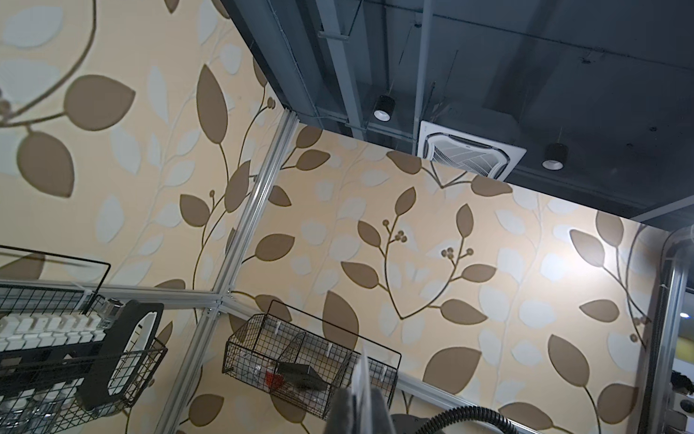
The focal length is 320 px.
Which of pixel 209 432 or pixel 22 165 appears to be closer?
pixel 22 165

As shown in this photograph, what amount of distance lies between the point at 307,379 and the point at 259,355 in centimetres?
11.3

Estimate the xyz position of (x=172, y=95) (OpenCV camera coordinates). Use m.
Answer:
(-0.306, -0.198, 0.571)

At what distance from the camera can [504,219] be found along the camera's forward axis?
79.4 cm

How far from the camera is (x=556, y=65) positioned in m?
2.75

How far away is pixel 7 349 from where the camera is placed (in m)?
0.29

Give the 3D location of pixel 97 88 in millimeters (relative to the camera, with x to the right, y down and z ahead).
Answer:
(-346, -167, 457)

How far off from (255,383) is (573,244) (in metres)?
0.81

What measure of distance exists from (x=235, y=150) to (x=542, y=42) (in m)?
2.97

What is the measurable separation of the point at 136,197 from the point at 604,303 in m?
1.01

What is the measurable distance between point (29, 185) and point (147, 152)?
0.553 ft

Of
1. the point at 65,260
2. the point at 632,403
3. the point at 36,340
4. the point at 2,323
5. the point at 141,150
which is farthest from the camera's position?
the point at 632,403

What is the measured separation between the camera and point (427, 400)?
70.8 cm

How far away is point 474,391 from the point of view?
2.352ft

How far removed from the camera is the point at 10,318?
28.6 centimetres

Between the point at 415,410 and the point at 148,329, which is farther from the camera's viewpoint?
the point at 415,410

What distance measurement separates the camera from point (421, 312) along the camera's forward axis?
2.553 feet

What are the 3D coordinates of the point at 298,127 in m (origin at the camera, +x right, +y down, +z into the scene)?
(-0.142, -0.249, 0.960)

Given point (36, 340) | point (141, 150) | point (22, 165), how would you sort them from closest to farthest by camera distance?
point (36, 340)
point (22, 165)
point (141, 150)

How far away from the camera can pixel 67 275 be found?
18.92 inches

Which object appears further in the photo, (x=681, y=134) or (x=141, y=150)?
(x=681, y=134)

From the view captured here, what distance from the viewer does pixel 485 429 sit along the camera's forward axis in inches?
27.43

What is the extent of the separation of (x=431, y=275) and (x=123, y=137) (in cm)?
68.3
